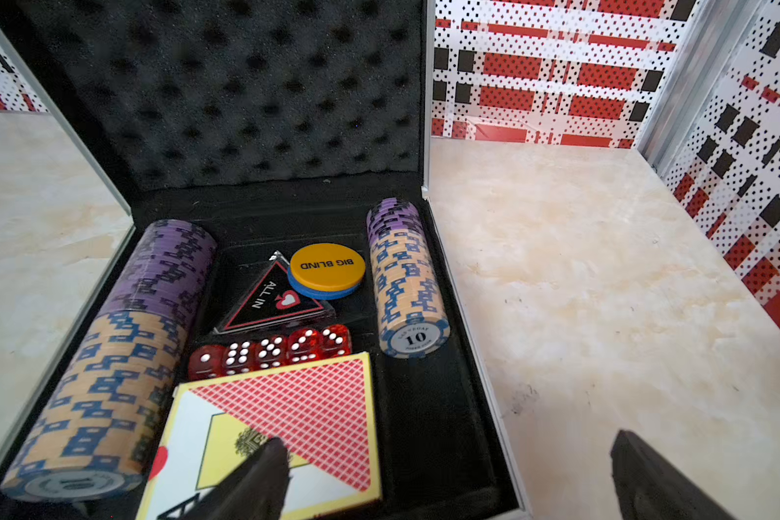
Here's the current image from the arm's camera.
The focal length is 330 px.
Relative to where the gripper currently aims, the case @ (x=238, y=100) lies 12.5 centimeters left and 8.6 centimeters up.
From the lens, the case is about 20.4 centimeters away.
